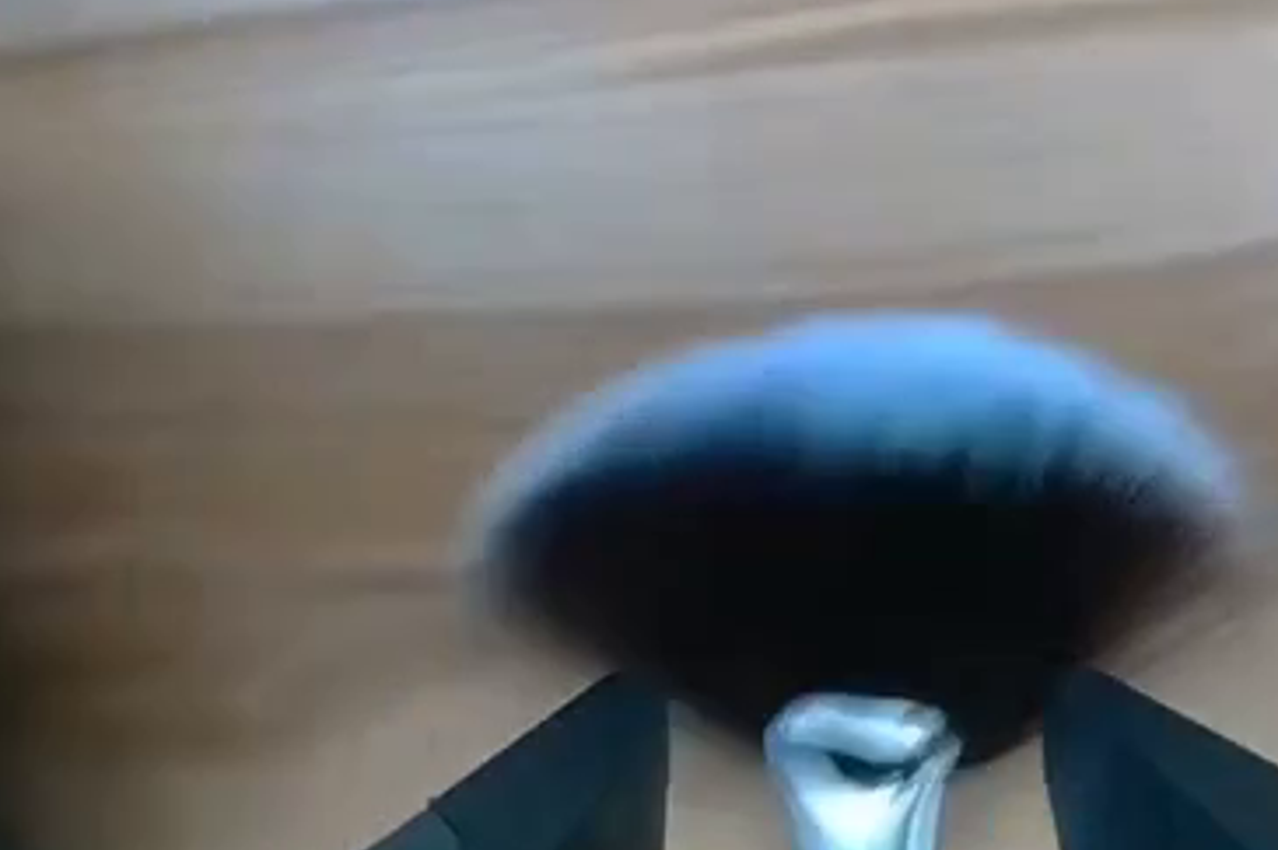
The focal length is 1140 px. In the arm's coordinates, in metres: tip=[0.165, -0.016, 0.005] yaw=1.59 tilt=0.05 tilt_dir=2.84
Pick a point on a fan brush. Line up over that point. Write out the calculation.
Fan brush: pixel (856, 571)
Spot straight below the gripper: (867, 687)
Offset right in the picture: about -0.001 m
Offset up in the picture: about 0.012 m
Picture right, in the arm's axes = (cos(yaw), sin(yaw)) = (cos(1.59), sin(1.59)) = (-0.019, 1.000)
Picture up, in the arm's axes = (-sin(yaw), cos(yaw)) = (-1.000, -0.019)
Move = offset right * picture right + offset up * picture up = -0.001 * (-0.019, 1.000) + 0.012 * (-1.000, -0.019) = (-0.012, -0.001) m
Target = tip + move = (0.165, -0.016) + (-0.012, -0.001) = (0.153, -0.017) m
Distance to move = sqrt((-0.012)^2 + (-0.001)^2) = 0.012 m
Already lined up (within 0.02 m)? 0.012 < 0.02, so yes
